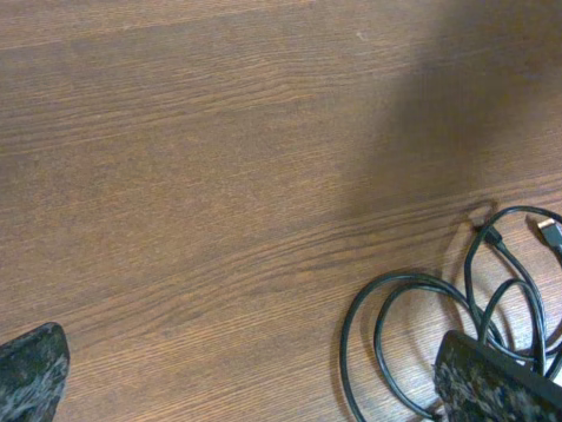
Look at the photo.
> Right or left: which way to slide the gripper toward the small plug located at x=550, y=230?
right
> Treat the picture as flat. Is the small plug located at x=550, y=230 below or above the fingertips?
above
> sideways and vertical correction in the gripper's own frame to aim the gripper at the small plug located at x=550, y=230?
28.1 cm to the right; 10.4 cm down
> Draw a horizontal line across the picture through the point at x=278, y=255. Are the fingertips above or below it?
below
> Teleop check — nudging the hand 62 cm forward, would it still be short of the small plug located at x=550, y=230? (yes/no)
no
